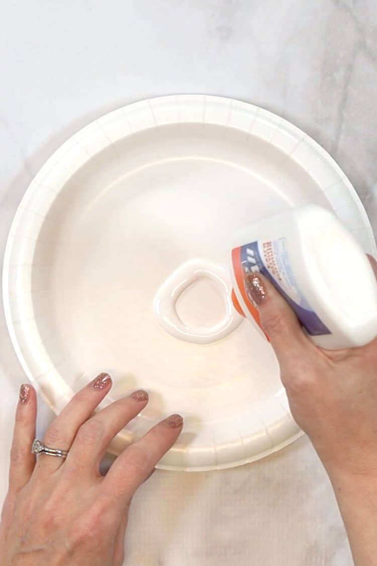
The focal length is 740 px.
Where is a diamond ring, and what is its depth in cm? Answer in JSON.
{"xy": [46, 450], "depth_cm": 43.3}
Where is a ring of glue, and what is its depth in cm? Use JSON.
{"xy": [178, 289], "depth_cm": 45.5}
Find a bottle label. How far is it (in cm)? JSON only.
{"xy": [279, 278], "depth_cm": 36.0}
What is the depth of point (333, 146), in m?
0.47
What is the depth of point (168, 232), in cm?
45.6
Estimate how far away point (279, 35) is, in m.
0.46
